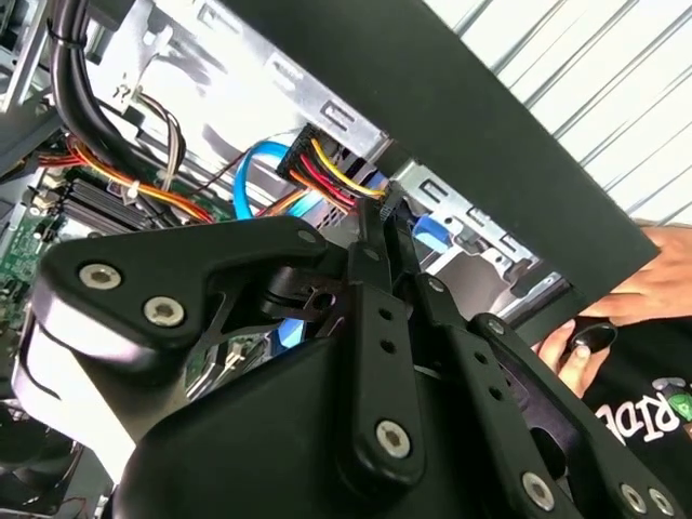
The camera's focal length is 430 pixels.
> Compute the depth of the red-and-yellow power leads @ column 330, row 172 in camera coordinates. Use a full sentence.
The distance from the camera to the red-and-yellow power leads @ column 330, row 172 comes out to 17.1 cm.
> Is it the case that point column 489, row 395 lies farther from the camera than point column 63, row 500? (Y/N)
N
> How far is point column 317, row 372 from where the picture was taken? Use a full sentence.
The distance between the lens and point column 317, row 372 is 8.0 cm.
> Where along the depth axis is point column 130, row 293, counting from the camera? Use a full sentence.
Relative to the camera, point column 130, row 293 sits at a depth of 7.1 cm.
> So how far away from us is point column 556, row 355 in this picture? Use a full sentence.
Point column 556, row 355 has a depth from the camera of 43.2 cm.
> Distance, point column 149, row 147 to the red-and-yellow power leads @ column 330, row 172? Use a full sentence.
The red-and-yellow power leads @ column 330, row 172 lie at a distance from point column 149, row 147 of about 19.7 cm.
